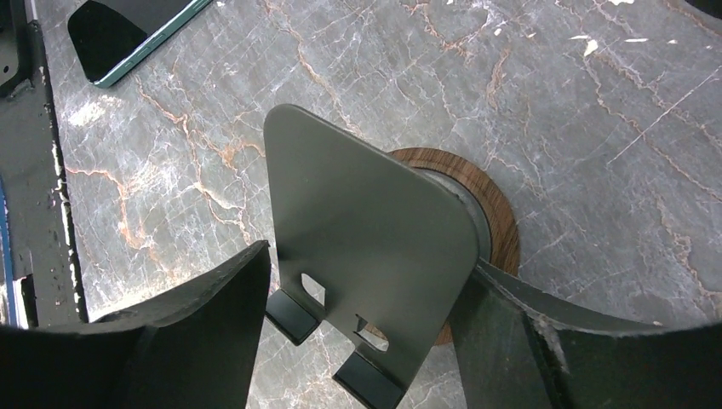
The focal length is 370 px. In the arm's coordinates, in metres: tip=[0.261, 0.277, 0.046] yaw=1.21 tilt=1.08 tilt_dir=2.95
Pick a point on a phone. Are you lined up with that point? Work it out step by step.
Phone: at (118, 29)
Where the gripper would land if it went straight down: (355, 247)
Offset right in the picture ≈ -0.189 m
Offset up in the picture ≈ 0.158 m
Picture right, in the arm's axes = (cos(yaw), sin(yaw)) = (cos(1.21), sin(1.21)) = (0.353, 0.936)
Picture up, in the arm's axes = (-sin(yaw), cos(yaw)) = (-0.936, 0.353)
Move = offset right × picture right + offset up × picture up = -0.189 × (0.353, 0.936) + 0.158 × (-0.936, 0.353) = (-0.215, -0.121) m
New position = tip + move = (0.261, 0.277) + (-0.215, -0.121) = (0.046, 0.156) m
Distance to move = √((-0.215)² + (-0.121)²) = 0.247 m
Lined up (within 0.02 m)? 0.247 ≥ 0.02, so no
